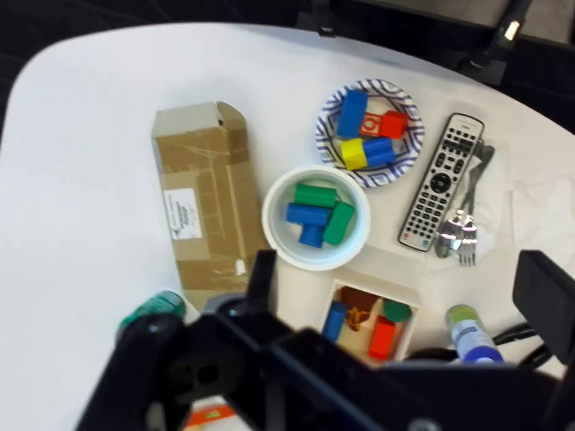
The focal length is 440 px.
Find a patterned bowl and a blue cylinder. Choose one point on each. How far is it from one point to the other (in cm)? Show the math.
Patterned bowl: at (387, 96), depth: about 62.9 cm
Blue cylinder: at (305, 214), depth: about 65.5 cm
Difference across the image: about 20.6 cm
Depth difference = 65.5 - 62.9 = 2.6 cm
Total distance = sqrt(difference across the image^2 + depth difference^2) = sqrt(20.6^2 + 2.6^2) = 20.8 cm
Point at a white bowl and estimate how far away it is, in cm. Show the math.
Position in the image: (315, 259)
Edge pixels: (262, 218), (370, 218)
Span in the image = 370 - 262 = 108 px
Real span: about 15.7 cm
Distance = focal length * real span / span in the image = 440 * 15.7 / 108 = 64.0 cm
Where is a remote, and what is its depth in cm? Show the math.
Position in the image: (465, 127)
Edge pixels: (412, 248), (469, 116)
Span in the image = sqrt((469 - 412)^2 + (248 - 116)^2) = 144 px
Real span: about 20.7 cm
Distance = focal length * real span / span in the image = 440 * 20.7 / 144 = 63.2 cm
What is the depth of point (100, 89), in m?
0.689
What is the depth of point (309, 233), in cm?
66.7
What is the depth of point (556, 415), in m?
0.073
